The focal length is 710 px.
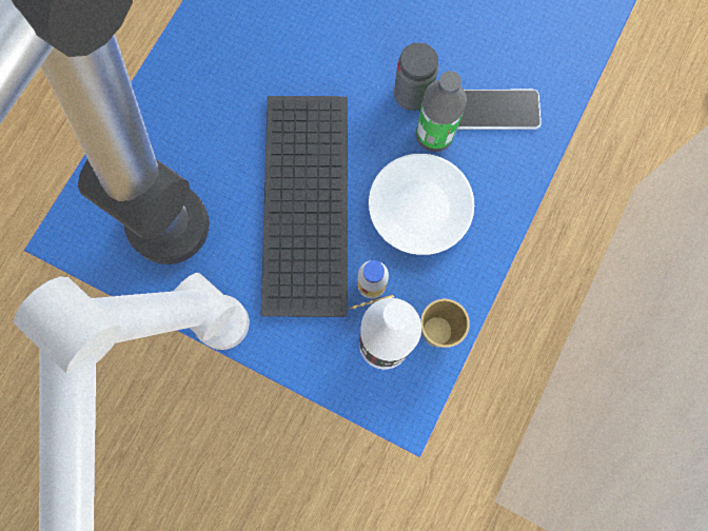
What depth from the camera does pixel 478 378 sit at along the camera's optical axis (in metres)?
1.896

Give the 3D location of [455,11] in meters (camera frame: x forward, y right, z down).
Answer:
(1.193, 0.171, -0.429)

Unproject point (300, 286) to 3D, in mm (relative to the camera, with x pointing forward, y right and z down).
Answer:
(1075, -81, 31)

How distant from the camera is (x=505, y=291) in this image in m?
1.948

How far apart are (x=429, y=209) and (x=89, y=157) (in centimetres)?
52.3

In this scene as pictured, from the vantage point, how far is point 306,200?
1104mm

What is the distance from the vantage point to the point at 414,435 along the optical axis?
104.2cm

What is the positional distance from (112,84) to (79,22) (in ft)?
0.395

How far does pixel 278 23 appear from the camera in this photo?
3.891 feet

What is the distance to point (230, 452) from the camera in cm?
185.2

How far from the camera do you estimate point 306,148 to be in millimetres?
1123

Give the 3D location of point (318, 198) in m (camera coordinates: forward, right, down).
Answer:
(1.105, -0.055, -0.104)

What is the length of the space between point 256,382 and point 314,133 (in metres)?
0.945

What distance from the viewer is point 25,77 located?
0.572 m

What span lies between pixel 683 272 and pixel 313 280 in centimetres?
70.7

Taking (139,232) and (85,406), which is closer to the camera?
(85,406)

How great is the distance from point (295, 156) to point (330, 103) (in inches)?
4.17

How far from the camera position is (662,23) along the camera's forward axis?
2.129 m

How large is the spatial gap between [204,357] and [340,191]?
0.956m
